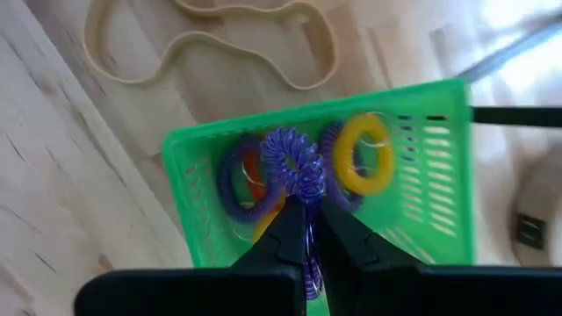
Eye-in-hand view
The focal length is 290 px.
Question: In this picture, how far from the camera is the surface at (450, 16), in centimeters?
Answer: 21.1 cm.

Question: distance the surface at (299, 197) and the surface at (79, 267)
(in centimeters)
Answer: 15.4 cm.

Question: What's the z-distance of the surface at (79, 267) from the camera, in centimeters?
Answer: 16.9 cm.

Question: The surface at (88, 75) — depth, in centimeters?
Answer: 15.5 cm.

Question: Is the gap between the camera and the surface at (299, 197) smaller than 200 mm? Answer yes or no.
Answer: Yes.

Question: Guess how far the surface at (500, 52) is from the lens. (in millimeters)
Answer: 230 mm.

